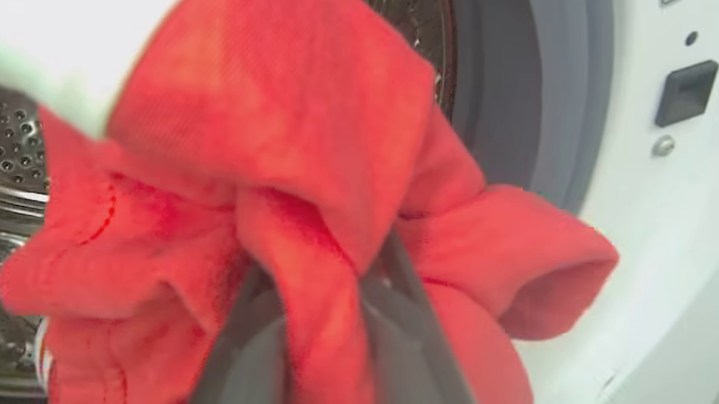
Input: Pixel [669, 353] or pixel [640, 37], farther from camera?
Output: Pixel [669, 353]
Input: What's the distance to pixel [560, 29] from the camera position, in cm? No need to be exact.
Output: About 18 centimeters
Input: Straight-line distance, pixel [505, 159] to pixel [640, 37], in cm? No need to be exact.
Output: About 7 centimeters
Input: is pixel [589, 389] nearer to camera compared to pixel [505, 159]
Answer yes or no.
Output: No
